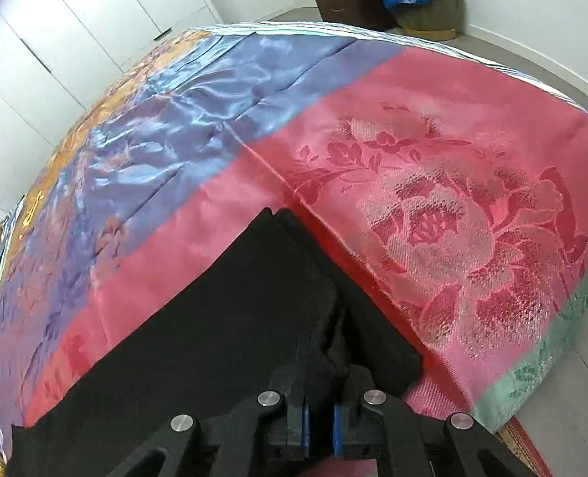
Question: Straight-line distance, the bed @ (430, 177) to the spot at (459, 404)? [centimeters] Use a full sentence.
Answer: As the crow flies, the bed @ (430, 177) to the spot at (459, 404) is 12.0 cm.

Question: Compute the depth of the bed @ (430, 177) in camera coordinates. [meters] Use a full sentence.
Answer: The estimated depth of the bed @ (430, 177) from the camera is 0.144 m.

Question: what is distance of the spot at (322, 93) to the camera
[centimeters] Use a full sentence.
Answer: Looking through the camera, the spot at (322, 93) is about 23.7 cm away.

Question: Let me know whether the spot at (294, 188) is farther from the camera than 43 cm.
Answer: no

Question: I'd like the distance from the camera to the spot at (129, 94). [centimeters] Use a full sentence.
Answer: Along the camera's viewing axis, the spot at (129, 94) is 63.4 cm out.

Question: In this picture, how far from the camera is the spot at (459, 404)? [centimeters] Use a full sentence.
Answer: From the viewpoint of this photo, the spot at (459, 404) is 8.3 cm away.

